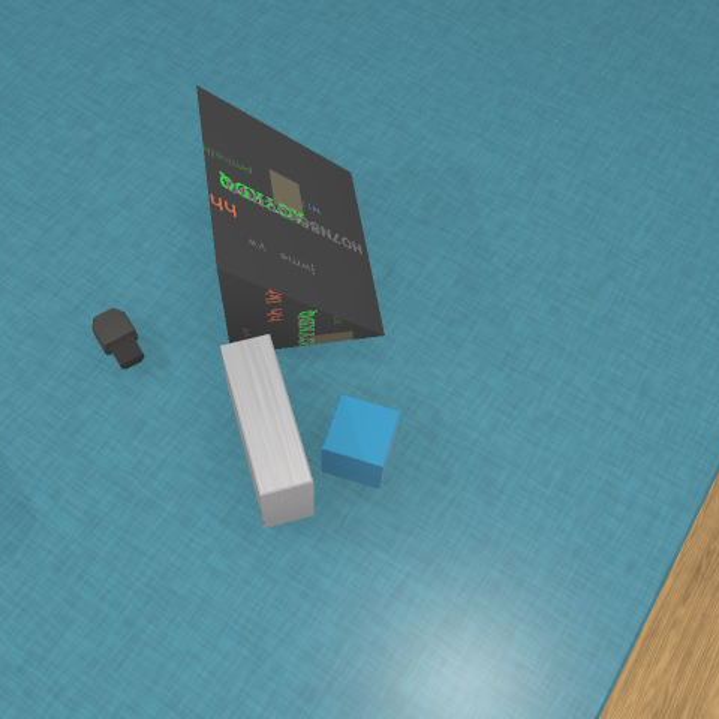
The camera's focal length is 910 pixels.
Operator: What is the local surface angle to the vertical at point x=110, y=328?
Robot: ~90°.
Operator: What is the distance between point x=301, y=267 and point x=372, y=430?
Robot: ~9 centimetres.
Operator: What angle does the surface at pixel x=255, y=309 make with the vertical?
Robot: ~0°.
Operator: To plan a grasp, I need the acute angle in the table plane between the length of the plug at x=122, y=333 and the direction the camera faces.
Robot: ~38°.
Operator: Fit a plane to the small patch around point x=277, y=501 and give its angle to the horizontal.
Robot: ~90°.
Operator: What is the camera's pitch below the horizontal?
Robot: ~62°.
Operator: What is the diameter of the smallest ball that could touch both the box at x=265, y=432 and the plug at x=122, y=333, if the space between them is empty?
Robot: ~5 centimetres.
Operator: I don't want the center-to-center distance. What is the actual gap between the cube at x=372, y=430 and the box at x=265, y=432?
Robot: ~1 centimetre.
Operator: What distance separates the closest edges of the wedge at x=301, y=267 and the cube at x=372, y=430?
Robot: ~5 centimetres.
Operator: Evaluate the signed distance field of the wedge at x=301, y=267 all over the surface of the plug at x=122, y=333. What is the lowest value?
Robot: ~5 centimetres.
